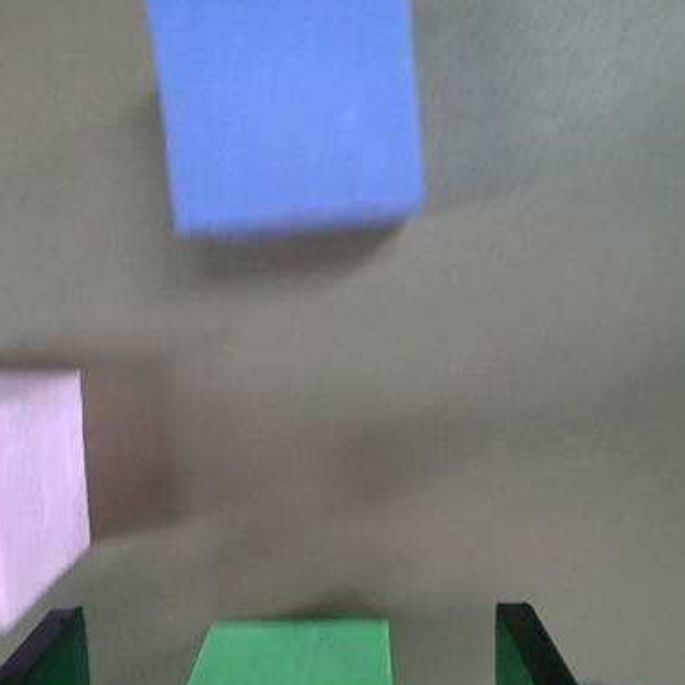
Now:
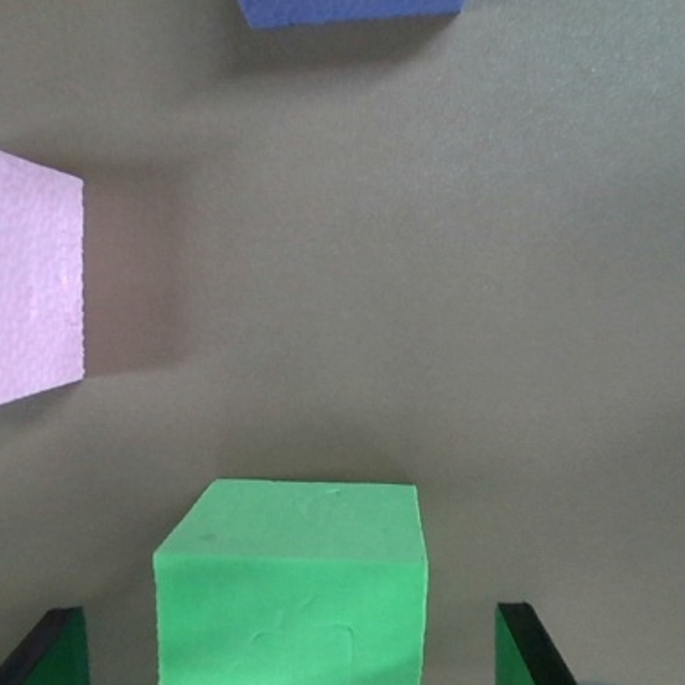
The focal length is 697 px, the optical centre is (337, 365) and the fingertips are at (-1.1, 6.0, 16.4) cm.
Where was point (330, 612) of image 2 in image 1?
out of view
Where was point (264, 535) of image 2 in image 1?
out of view
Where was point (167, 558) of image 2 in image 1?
out of view
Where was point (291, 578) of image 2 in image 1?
out of view
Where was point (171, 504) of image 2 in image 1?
[175, 646]
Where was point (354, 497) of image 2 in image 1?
[334, 642]
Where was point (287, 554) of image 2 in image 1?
out of view
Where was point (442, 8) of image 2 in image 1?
[391, 222]
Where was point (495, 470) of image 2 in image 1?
[458, 603]
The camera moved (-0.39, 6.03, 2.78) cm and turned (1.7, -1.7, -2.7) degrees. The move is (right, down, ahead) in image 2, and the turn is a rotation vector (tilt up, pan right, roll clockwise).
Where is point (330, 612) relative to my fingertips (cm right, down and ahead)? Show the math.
Match in image 1: out of view, so can't triangulate
Depth ~ 15.3 cm
Right of the camera = (x - centre x) * depth / focal length = (330 - 337) * 15.3 / 697 = -0.2 cm
Down from the camera = (y - centre y) * depth / focal length = (612 - 365) * 15.3 / 697 = 5.4 cm
Offset = (right, down, depth) - fingertips = (-0.2, 5.4, 15.3) - (-1.1, 6.0, 16.4) = (0.9, -0.6, -1.1) cm
Between the fingers? yes
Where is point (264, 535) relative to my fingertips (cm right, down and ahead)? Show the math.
Match in image 1: out of view, so can't triangulate
Depth ~ 16.7 cm
Right of the camera = (x - centre x) * depth / focal length = (264 - 337) * 16.7 / 697 = -1.7 cm
Down from the camera = (y - centre y) * depth / focal length = (535 - 365) * 16.7 / 697 = 4.1 cm
Offset = (right, down, depth) - fingertips = (-1.7, 4.1, 16.7) - (-1.1, 6.0, 16.4) = (-0.6, -1.9, 0.3) cm
Between the fingers? no
